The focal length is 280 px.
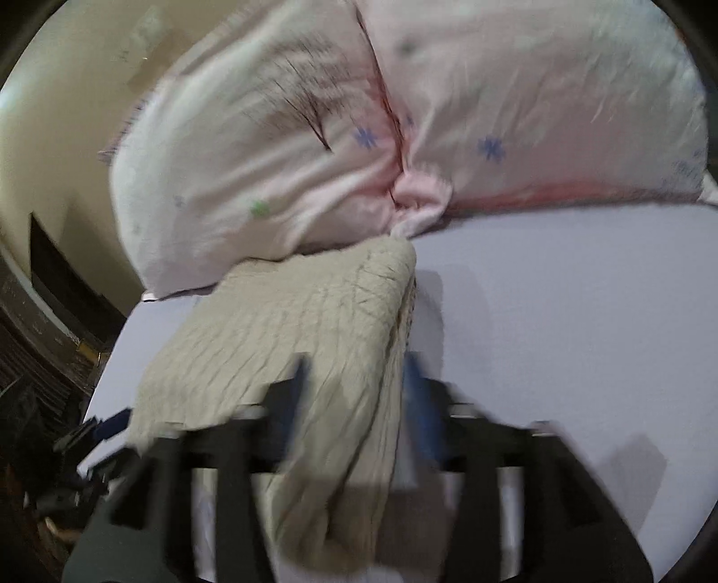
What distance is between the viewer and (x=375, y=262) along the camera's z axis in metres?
0.184

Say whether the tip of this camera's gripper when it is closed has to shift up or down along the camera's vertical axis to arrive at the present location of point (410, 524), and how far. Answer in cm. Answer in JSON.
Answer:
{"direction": "down", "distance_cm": 7.9}

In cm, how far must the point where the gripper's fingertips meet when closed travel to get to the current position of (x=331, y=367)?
1.5

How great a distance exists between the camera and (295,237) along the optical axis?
11.15 inches

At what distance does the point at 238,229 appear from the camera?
28.5cm

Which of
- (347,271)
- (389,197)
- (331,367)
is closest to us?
(331,367)

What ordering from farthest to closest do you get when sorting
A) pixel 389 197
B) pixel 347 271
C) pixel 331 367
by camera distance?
pixel 389 197, pixel 347 271, pixel 331 367

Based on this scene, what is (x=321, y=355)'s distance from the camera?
0.141 meters

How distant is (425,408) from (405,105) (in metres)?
0.264

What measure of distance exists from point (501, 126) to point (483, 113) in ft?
0.061

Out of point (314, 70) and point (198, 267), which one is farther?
point (198, 267)

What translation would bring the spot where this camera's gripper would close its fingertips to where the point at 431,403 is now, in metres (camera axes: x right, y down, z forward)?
(0.024, 0.001, -0.043)

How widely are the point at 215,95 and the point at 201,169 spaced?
8.6 cm

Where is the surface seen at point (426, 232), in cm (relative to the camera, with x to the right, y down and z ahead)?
(6.8, -6.0, 26.3)

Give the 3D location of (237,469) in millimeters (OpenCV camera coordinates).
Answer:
(-34, 51, 61)

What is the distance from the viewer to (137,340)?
358 mm

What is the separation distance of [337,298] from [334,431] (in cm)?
8.5

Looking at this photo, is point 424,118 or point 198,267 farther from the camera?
point 198,267

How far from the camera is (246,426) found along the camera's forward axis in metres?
0.082

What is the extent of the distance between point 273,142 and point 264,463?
268mm

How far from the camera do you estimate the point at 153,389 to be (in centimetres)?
16.2

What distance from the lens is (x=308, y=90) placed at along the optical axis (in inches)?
8.35

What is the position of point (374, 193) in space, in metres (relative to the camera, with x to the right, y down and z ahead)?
(0.017, -0.101, 0.269)

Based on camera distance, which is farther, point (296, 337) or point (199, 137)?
point (199, 137)

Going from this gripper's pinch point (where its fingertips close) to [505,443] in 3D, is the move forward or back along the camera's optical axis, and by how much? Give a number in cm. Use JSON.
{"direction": "back", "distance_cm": 6.5}

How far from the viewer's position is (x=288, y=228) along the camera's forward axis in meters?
0.281

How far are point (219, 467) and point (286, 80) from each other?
0.971 ft
